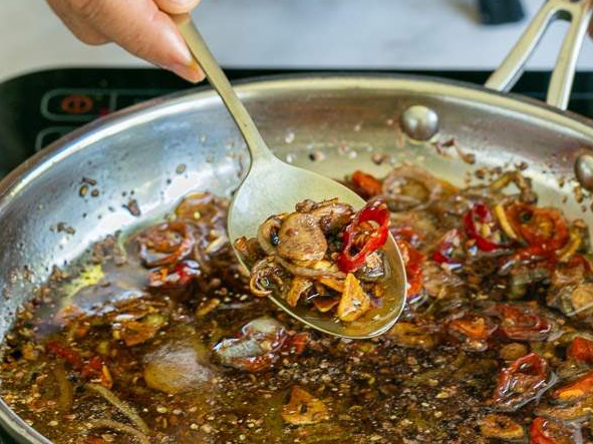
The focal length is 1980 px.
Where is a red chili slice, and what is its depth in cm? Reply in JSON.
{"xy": [364, 236], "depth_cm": 59.6}
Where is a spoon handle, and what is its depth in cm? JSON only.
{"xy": [197, 47], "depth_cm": 59.9}
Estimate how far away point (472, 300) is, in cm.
61.2
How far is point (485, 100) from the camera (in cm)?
64.9
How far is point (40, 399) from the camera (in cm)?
56.6
